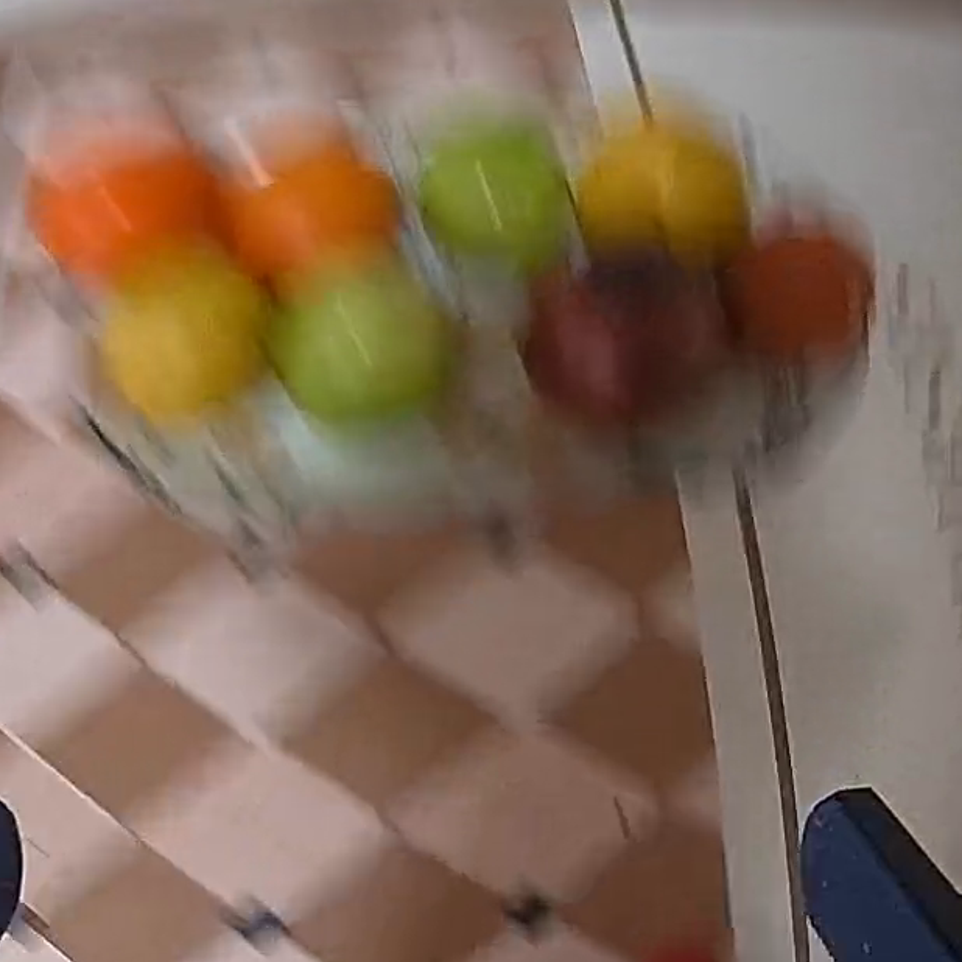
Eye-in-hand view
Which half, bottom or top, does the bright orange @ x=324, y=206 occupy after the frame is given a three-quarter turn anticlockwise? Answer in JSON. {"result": "top"}
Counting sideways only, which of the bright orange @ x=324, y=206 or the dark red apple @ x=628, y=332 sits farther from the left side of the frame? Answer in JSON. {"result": "the dark red apple"}
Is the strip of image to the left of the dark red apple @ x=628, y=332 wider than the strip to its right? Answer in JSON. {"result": "yes"}
